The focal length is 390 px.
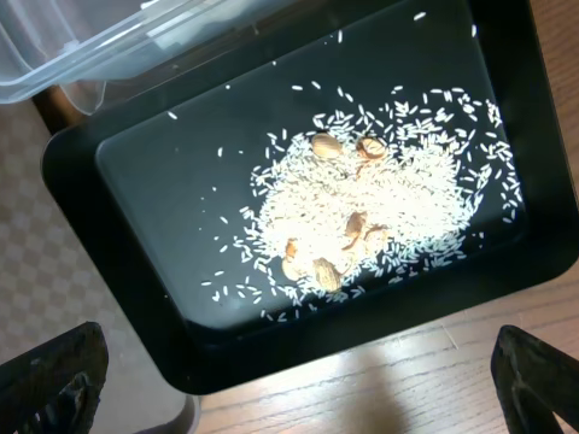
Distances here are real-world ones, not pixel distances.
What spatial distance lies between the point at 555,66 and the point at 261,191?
0.19 meters

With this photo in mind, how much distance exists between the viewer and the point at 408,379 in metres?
0.30

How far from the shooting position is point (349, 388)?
304mm

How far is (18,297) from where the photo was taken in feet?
0.95

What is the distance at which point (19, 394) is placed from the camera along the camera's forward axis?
0.07 metres

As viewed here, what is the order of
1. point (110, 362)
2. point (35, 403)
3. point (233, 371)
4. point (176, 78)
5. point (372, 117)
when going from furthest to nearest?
point (110, 362) → point (233, 371) → point (372, 117) → point (176, 78) → point (35, 403)

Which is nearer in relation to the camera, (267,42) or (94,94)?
(267,42)

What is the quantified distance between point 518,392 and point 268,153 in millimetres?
192

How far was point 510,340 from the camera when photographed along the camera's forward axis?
0.288 feet

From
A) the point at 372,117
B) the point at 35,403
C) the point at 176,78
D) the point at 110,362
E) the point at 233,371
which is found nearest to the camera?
the point at 35,403

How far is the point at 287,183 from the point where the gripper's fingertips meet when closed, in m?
0.17

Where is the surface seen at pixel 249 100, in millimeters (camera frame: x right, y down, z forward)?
(-25, -71, 240)

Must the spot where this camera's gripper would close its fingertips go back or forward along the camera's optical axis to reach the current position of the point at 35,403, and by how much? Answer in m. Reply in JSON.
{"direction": "back", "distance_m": 0.023}

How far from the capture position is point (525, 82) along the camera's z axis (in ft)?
0.67

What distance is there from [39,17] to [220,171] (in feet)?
0.44

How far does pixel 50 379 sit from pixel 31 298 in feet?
0.85

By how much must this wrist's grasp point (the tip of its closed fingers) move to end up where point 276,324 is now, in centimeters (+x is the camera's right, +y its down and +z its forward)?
(-1.0, 4.4, 19.0)

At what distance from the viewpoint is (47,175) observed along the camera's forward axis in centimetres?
22.0

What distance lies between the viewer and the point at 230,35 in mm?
228

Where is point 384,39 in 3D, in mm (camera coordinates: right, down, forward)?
(55, -103, 226)

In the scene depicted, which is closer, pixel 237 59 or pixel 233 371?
pixel 237 59

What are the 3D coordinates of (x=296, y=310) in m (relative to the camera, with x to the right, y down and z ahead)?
(0.005, 0.067, 0.281)

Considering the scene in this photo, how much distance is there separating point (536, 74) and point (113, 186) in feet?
0.84

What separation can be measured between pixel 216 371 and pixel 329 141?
17.6 cm

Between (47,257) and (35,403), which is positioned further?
(47,257)

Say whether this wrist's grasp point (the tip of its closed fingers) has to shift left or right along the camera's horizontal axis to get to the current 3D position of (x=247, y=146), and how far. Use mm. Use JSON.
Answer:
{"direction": "left", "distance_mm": 27}

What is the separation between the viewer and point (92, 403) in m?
0.09
